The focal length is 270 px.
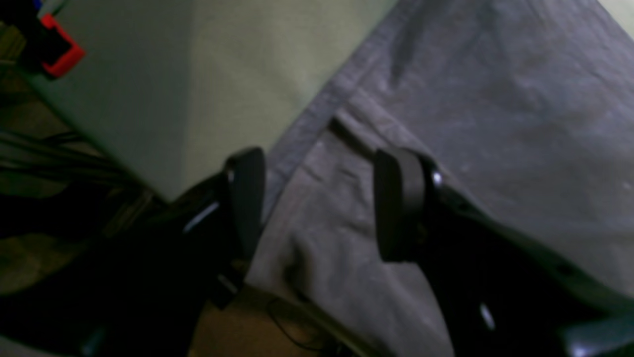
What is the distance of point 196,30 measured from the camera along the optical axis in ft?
0.66

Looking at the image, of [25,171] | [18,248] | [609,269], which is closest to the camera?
[609,269]

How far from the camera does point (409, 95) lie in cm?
19.7

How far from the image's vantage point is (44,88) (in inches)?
7.49

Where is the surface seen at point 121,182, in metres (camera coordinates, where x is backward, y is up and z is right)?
(-0.741, -0.004, -0.557)

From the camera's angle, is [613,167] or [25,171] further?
[25,171]

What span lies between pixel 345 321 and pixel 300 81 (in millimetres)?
167

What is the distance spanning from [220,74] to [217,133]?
4.6 centimetres

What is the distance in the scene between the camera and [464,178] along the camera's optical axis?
0.613ft

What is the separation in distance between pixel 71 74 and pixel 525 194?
33.6 cm

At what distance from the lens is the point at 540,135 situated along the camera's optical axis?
193mm

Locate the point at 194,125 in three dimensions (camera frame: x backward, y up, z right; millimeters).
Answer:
(-191, 40, -91)

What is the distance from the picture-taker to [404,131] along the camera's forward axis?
192 mm

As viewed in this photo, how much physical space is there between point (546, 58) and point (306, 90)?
7.32 inches

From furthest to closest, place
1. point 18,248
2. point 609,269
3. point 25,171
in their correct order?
1. point 18,248
2. point 25,171
3. point 609,269

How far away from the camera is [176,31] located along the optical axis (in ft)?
0.66

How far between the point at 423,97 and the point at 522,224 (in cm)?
11.1

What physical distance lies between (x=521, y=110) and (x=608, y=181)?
78 mm

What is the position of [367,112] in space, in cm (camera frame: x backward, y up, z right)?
(-19.3, 5.0, 3.3)

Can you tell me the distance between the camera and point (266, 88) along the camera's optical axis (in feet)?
0.65

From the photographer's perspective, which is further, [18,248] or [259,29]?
[18,248]

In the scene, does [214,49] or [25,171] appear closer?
[214,49]

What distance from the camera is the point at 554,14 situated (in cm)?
21.0
